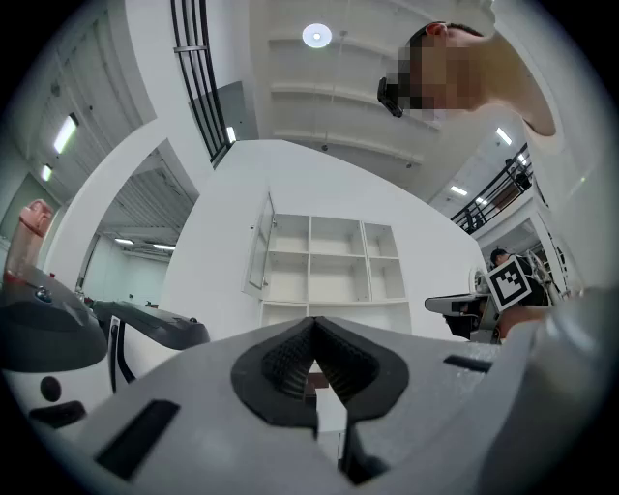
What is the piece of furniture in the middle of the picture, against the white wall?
It is a white cabinet with open, empty shelves.

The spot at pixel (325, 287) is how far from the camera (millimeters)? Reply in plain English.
Estimated at 1114 millimetres.

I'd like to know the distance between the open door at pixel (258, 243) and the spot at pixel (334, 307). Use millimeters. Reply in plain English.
Just about 732 millimetres.

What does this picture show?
It shows a fisheye view past a black gripper toward a white wall with an empty white shelving unit, with a person leaning in at the upper right.

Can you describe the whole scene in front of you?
You are in a bright, white indoor space with high ceilings, ceiling lights and black railings. An empty white cabinet with shelves stands against the wall ahead, and your black gripper jaws are at the bottom of the view. A person with a blurred face is at the upper right, and a black-and-white square marker is visible on the right side.

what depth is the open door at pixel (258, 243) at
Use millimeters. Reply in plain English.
I'd say 740 millimetres.

